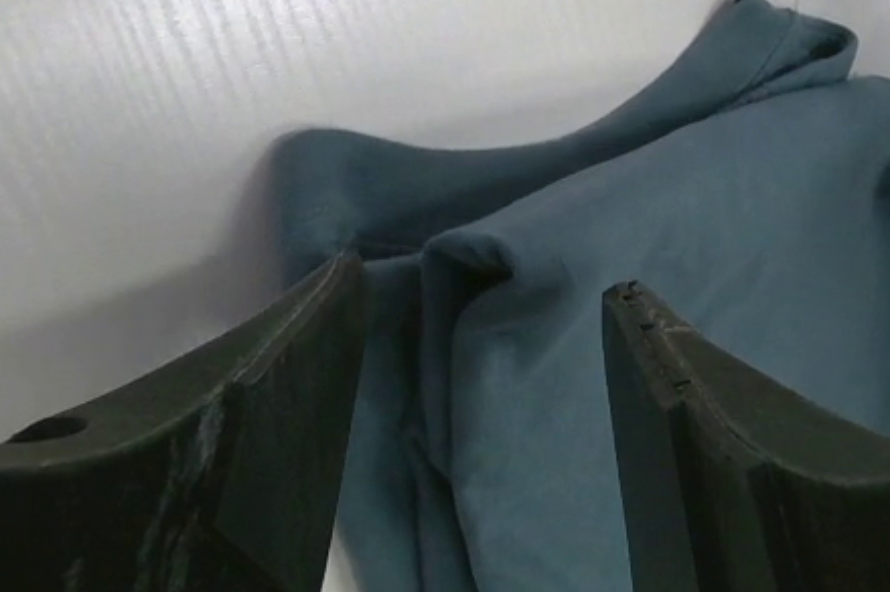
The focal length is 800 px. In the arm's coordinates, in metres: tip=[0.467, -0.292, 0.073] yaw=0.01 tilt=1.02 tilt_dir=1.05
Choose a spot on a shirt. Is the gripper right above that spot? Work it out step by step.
Shirt: at (757, 213)
Where the gripper would land: (382, 271)
Error right in the picture ≈ 0.128 m
Error up in the picture ≈ 0.006 m
Picture right, in the arm's axes = (cos(yaw), sin(yaw)) = (cos(0.01), sin(0.01)) = (1.000, 0.010)
Picture up, in the arm's axes = (-sin(yaw), cos(yaw)) = (-0.010, 1.000)
Move = error right * picture right + error up * picture up = 0.128 * (1.000, 0.010) + 0.006 * (-0.010, 1.000) = (0.128, 0.007) m
New position = tip + move = (0.467, -0.292) + (0.128, 0.007) = (0.595, -0.285) m
Length of the move = sqrt(0.128^2 + 0.007^2) = 0.128 m
Lined up (within 0.02 m)? 0.128 >= 0.02, so no
